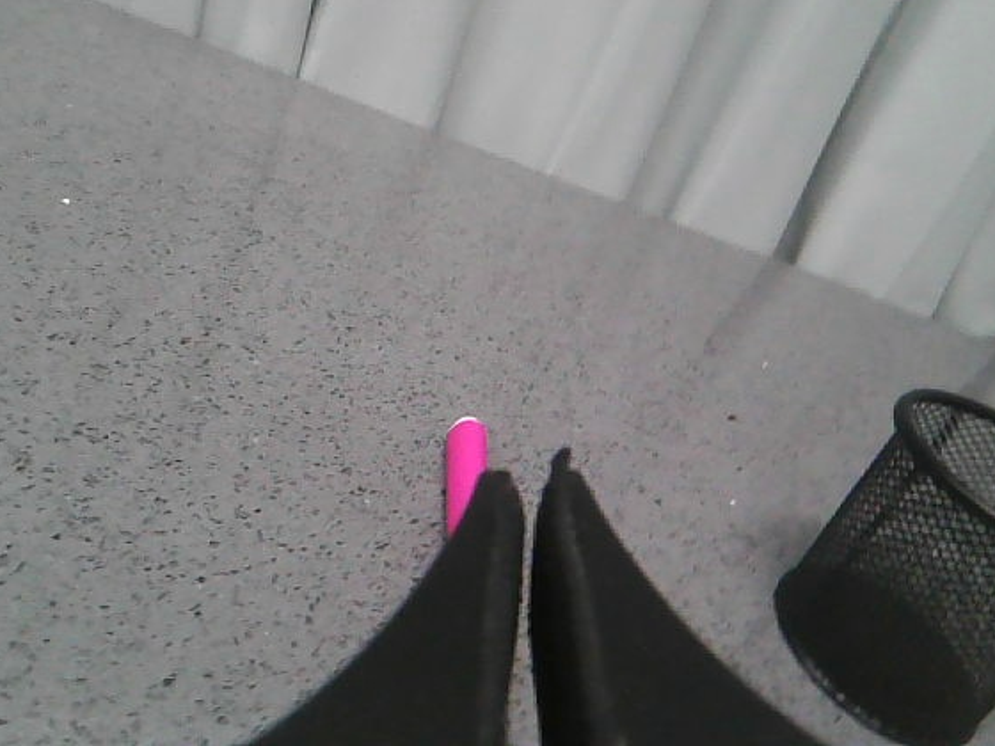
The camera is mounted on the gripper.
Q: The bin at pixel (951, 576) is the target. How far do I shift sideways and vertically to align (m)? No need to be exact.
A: 0.14 meters right / 0.12 meters down
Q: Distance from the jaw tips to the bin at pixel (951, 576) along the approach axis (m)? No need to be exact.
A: about 0.13 meters
